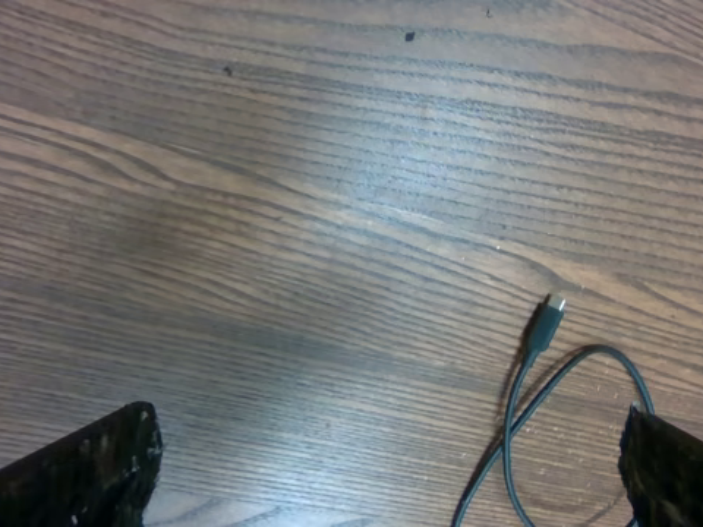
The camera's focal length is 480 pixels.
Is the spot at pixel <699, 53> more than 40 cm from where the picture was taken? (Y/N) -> N
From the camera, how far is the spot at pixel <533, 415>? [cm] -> 25.7
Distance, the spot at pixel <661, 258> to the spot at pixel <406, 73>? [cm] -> 17.3
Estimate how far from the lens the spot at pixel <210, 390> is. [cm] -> 23.6
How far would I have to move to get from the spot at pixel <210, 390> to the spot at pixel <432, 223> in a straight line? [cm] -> 13.5
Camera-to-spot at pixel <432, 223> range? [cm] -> 23.4
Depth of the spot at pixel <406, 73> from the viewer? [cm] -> 22.2
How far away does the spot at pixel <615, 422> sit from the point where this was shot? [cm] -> 26.3
